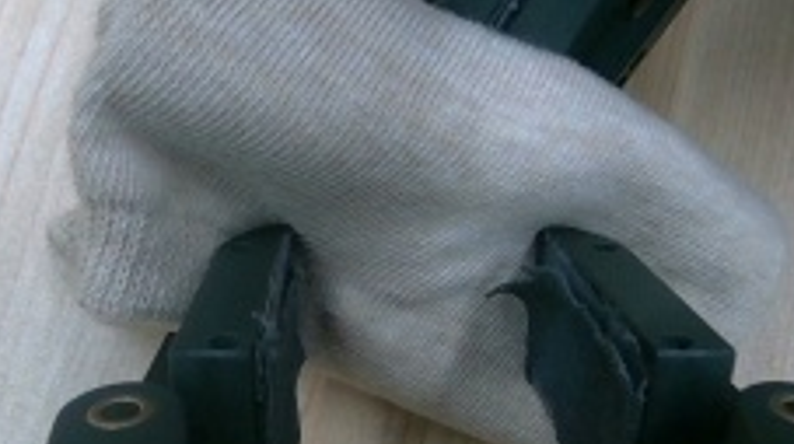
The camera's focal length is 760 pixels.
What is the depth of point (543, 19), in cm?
8.3
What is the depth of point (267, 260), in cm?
8.4
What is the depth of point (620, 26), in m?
0.085
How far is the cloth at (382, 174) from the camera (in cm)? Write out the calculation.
Actual size ~ 8.3 cm
Opposite edges: (86, 78), (768, 300)
Size in the image = sqrt((768 - 86)**2 + (300 - 78)**2) = 717 px
Depth = focal length * actual size / size in the image = 760 * 8.3 / 717 = 8.8 cm
